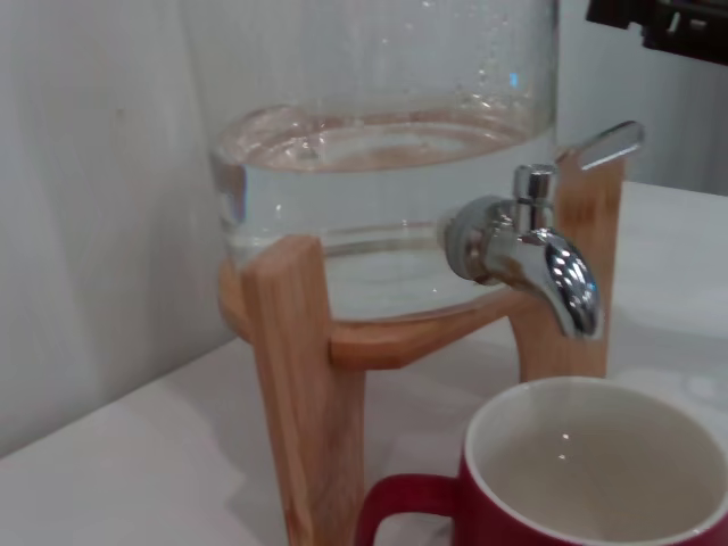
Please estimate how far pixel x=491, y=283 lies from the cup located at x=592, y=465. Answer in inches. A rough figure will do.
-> 3 inches
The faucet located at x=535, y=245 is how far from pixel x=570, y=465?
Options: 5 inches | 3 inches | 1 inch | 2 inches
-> 3 inches
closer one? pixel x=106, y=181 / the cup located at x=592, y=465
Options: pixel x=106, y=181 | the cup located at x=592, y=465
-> the cup located at x=592, y=465
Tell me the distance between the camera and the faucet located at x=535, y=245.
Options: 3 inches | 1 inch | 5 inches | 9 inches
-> 9 inches
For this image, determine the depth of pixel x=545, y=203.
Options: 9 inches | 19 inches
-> 9 inches
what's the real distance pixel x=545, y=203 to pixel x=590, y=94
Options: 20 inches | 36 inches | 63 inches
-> 20 inches
